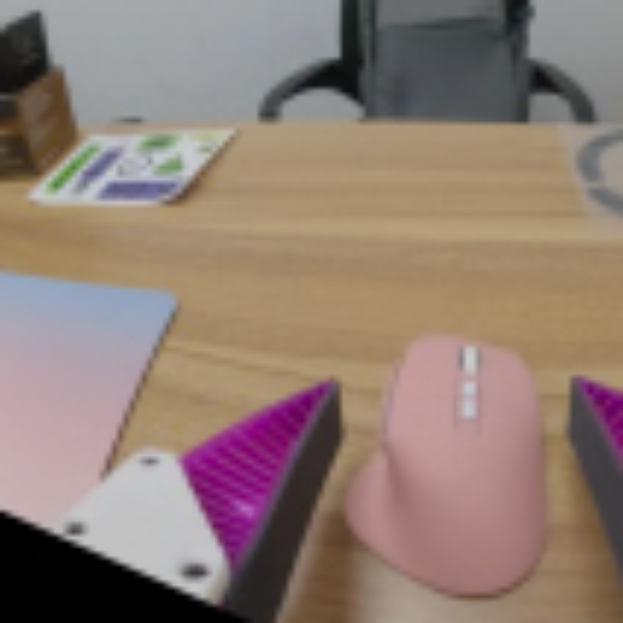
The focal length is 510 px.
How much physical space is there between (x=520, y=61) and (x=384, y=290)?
0.799m

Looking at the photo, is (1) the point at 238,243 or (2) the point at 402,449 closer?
(2) the point at 402,449

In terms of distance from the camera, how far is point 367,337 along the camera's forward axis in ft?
0.924

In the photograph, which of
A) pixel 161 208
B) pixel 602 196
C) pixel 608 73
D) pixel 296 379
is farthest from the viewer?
pixel 608 73

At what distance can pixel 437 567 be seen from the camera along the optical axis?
0.172 metres

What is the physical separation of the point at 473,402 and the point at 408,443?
3.3 centimetres

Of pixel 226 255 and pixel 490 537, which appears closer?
pixel 490 537

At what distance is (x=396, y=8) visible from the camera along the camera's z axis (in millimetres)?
894

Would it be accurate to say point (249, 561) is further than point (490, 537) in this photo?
No

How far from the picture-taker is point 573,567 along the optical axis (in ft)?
0.552

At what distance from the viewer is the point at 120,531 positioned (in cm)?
8.8

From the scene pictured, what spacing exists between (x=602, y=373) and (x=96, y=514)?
23.5cm

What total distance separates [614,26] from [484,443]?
158.7 centimetres

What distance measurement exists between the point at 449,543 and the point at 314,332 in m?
0.148

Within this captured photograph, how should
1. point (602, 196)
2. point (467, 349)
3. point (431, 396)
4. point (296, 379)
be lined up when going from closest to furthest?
point (431, 396) < point (467, 349) < point (296, 379) < point (602, 196)

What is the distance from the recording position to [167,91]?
1.772 meters

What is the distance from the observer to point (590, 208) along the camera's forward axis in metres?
0.327

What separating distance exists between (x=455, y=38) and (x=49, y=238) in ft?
2.739

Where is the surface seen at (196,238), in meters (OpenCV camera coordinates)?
(-0.087, -0.051, 0.376)

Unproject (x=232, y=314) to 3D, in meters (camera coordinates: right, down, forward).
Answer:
(-0.048, 0.003, 0.311)

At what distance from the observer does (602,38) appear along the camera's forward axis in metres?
1.223

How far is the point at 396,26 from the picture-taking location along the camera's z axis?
90.0 cm

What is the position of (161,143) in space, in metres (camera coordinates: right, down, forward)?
(-0.166, -0.165, 0.511)
